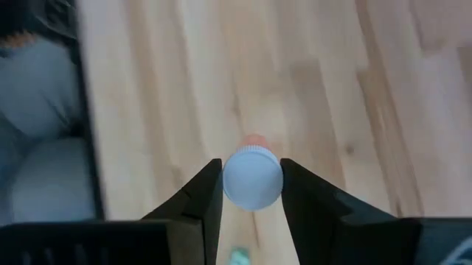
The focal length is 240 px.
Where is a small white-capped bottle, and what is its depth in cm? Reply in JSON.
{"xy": [251, 177], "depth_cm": 9.9}
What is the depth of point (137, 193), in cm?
28.2
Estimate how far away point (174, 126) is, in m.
0.273
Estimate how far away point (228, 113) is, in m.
0.257
